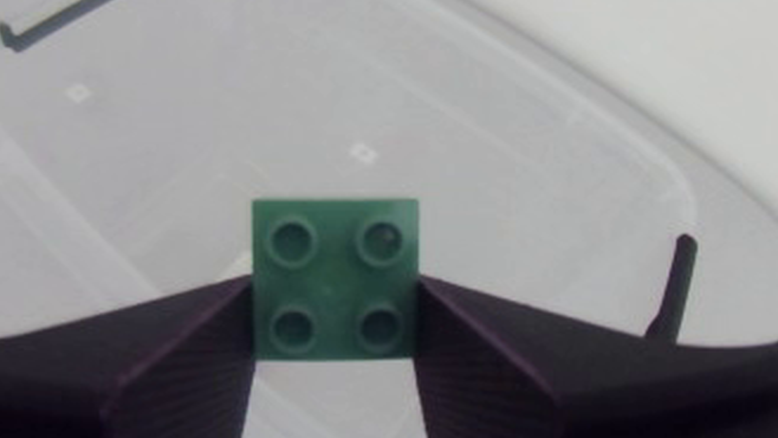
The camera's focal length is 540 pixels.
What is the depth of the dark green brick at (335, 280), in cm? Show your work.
Real size ≈ 3.1 cm
Edges: (335, 200), (335, 361)
Size in pixels = 361 - 200 = 161 px
Depth = focal length × real size / size in pixels = 540 × 3.1 / 161 = 10.4 cm
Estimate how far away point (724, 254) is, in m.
0.42
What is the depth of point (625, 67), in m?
0.52
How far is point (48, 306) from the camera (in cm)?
28.5
